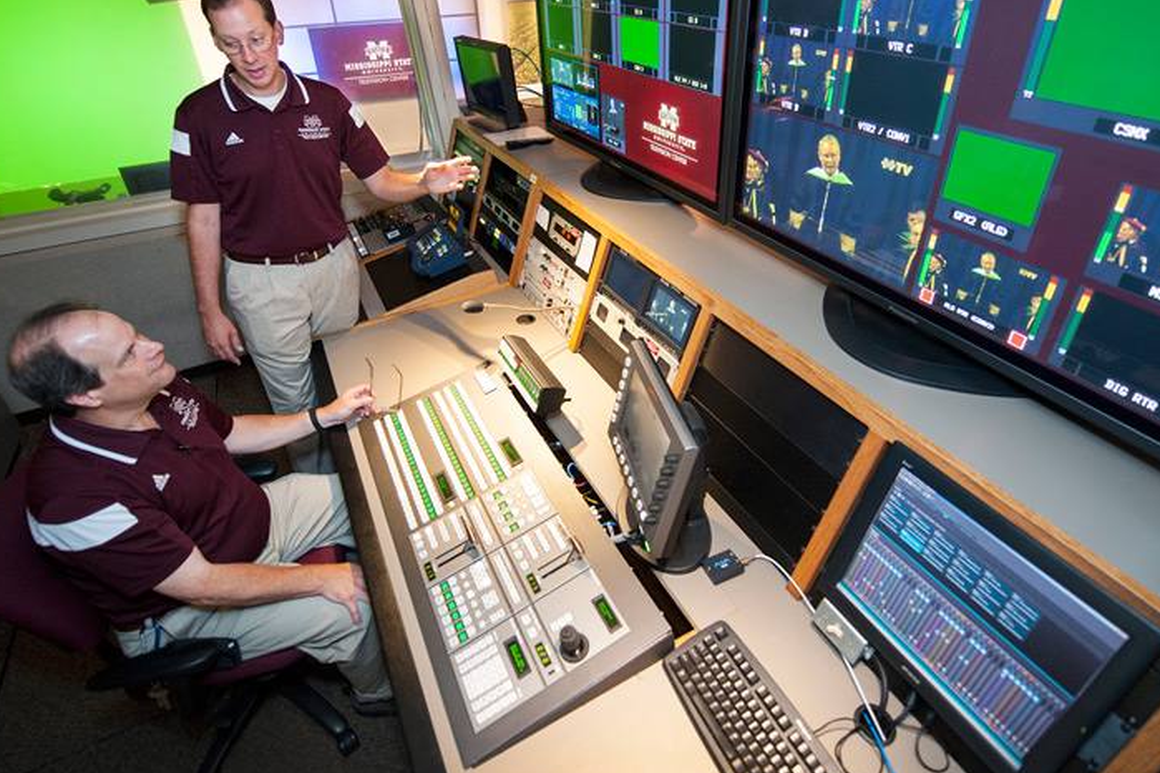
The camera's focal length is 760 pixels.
farthest of the standing man @ x=274, y=199 and the large flat screen monitor @ x=984, y=626 ... The standing man.
deeper object, the seated man @ x=186, y=503 vs the computer monitor on desk @ x=661, y=466 ... The seated man.
